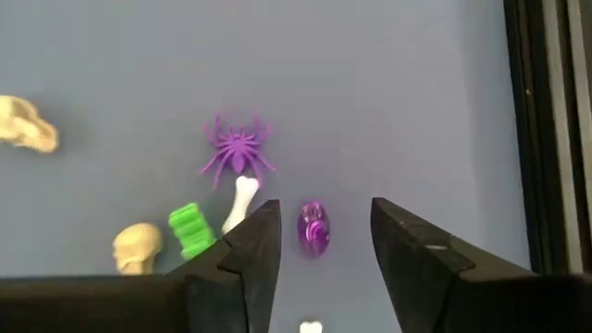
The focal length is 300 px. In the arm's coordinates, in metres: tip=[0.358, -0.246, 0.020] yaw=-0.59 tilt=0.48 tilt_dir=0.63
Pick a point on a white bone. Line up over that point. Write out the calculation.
White bone: pixel (241, 203)
Spot straight below the gripper: (311, 213)
Offset right in the image ≈ -0.029 m
Offset up in the image ≈ 0.004 m
Image right, in the arm's axes = (cos(yaw), sin(yaw)) = (cos(-0.59), sin(-0.59)) = (0.831, -0.556)
Image up, in the arm's axes = (-sin(yaw), cos(yaw)) = (0.556, 0.831)
Move = offset right × image right + offset up × image up = -0.029 × (0.831, -0.556) + 0.004 × (0.556, 0.831) = (-0.022, 0.019) m
New position = tip + move = (0.358, -0.246) + (-0.022, 0.019) = (0.336, -0.227) m
Distance to move = √((-0.022)² + 0.019²) = 0.029 m
Lined up before the move (within 0.02 m)? 0.029 ≥ 0.02, so no
